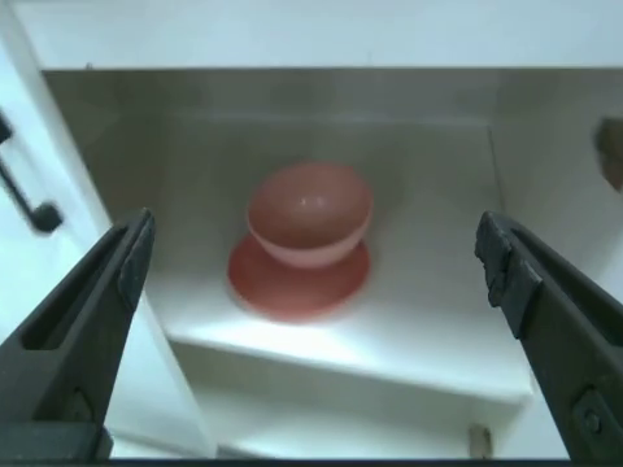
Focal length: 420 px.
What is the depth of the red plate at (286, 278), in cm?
48.3
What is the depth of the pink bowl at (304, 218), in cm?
50.7
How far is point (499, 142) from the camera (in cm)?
59.9
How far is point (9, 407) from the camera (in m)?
0.063
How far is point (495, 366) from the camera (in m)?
0.391
